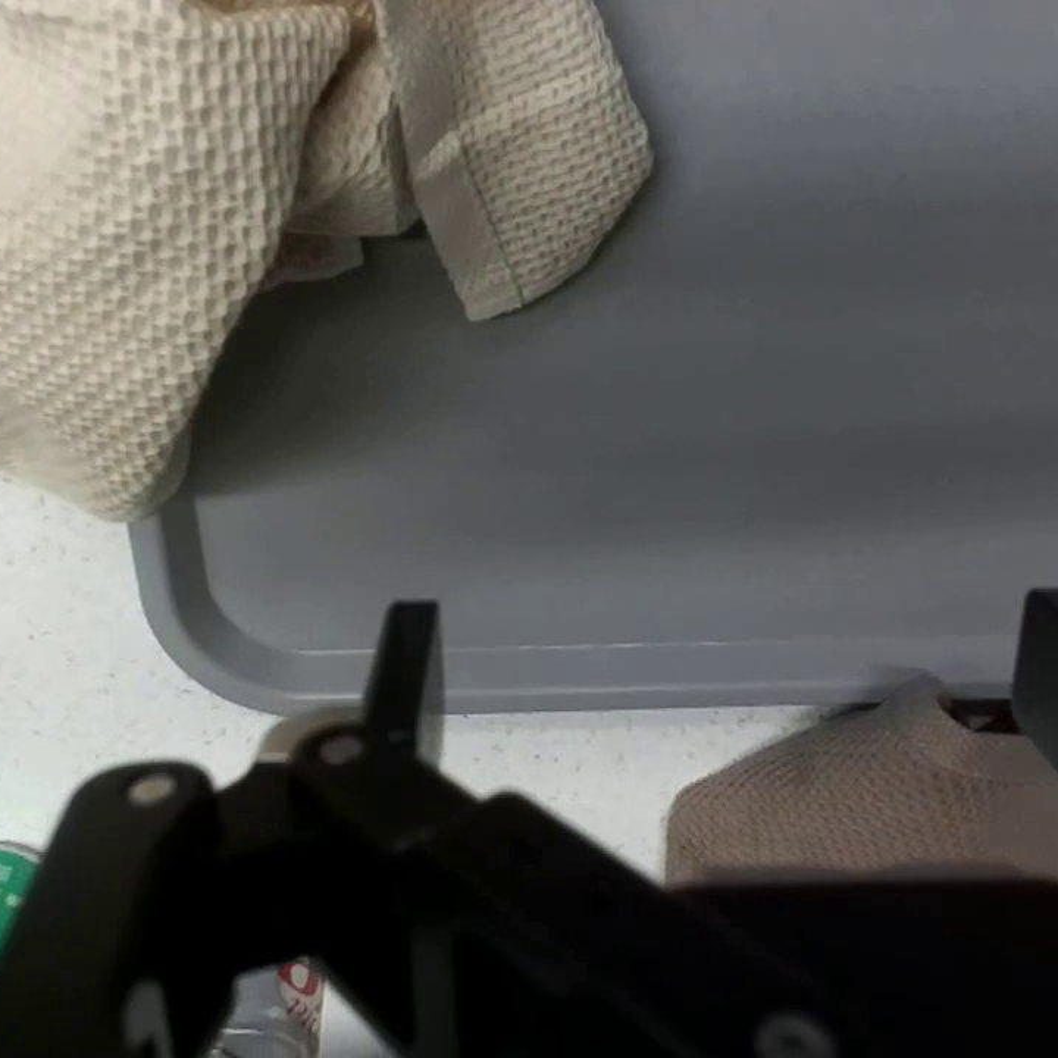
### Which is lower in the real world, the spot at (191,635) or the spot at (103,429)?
spot at (191,635)

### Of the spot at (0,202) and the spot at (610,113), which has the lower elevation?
spot at (610,113)

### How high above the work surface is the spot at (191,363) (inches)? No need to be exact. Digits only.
4

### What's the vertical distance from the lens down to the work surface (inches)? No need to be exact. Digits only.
14

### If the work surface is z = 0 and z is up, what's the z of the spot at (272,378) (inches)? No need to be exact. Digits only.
0

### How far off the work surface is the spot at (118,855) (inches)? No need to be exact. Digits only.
11

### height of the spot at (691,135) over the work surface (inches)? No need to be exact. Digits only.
0

